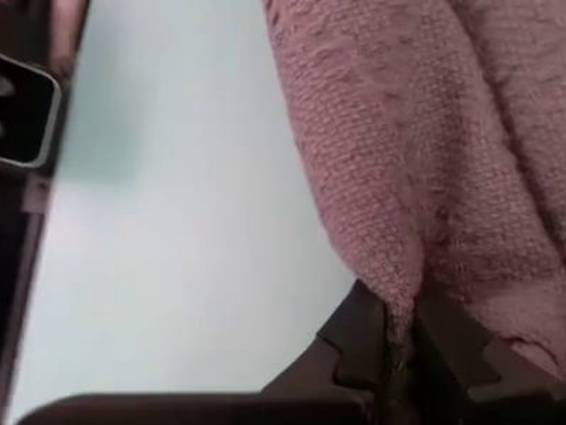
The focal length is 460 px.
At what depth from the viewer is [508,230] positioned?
103 mm

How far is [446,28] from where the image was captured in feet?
0.374

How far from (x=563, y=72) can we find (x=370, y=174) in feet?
0.198

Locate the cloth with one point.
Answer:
(482, 134)

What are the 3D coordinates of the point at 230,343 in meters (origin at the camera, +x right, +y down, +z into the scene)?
(-0.014, 0.037, 0.131)

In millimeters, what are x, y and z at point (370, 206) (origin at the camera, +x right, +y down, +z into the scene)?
(20, -1, 100)

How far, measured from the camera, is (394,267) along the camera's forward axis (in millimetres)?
95

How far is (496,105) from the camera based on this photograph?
0.120m

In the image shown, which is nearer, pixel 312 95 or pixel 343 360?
pixel 343 360

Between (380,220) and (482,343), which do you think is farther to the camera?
(380,220)

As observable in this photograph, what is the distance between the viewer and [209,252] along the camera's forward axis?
0.139m

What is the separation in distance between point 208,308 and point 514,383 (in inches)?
3.76

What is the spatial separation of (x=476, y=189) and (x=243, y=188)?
65mm

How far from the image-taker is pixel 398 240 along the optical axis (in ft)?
0.321

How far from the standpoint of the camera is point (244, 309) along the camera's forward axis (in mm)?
130

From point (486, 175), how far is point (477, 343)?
0.171 ft

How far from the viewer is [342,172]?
0.339ft
